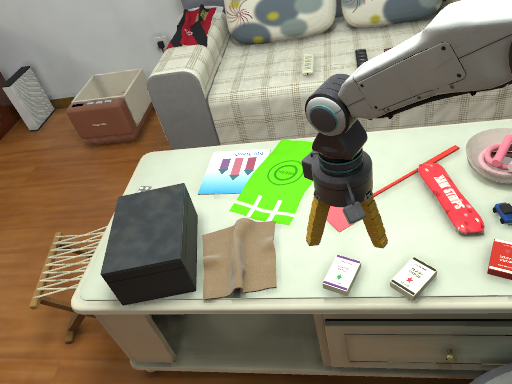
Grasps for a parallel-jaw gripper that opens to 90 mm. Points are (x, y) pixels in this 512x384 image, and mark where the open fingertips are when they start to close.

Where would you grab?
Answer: [[398, 270], [430, 289]]

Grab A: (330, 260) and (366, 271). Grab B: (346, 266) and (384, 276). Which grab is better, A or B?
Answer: A

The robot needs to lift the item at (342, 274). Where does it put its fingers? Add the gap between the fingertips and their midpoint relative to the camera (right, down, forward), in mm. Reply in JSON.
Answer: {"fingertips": [[326, 271], [359, 282]], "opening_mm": 81, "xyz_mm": [201, 197, 1003]}

